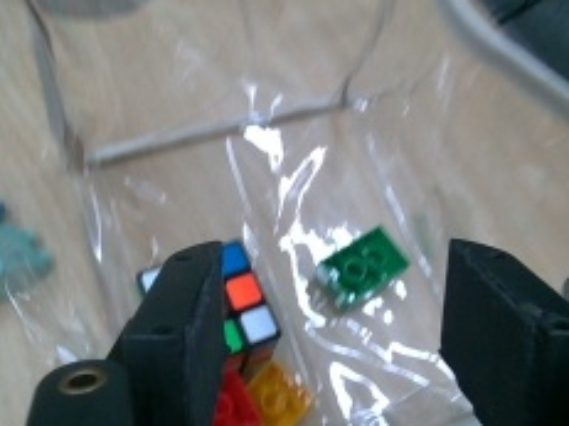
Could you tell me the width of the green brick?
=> 3.2 centimetres
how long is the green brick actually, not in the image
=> 5.7 centimetres
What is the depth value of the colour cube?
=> 26.2 centimetres
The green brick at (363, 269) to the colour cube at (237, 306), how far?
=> 9.1 centimetres
